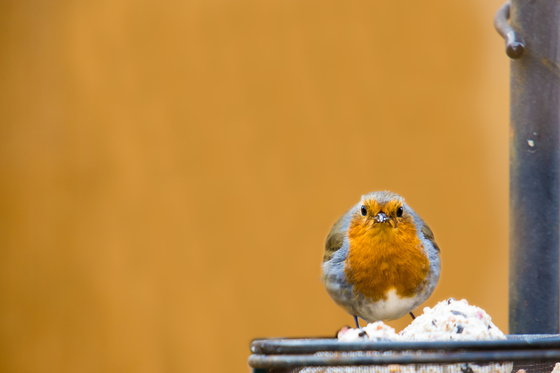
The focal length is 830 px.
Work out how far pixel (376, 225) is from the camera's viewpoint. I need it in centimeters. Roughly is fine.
49cm.
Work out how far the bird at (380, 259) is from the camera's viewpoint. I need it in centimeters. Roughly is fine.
48cm.
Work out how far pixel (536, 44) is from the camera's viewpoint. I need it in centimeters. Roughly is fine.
46cm.
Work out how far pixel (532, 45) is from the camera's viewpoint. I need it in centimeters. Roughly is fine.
46cm.
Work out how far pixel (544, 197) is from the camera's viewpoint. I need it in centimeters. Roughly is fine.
45cm.
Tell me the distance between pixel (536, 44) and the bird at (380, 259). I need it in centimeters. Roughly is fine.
15cm.
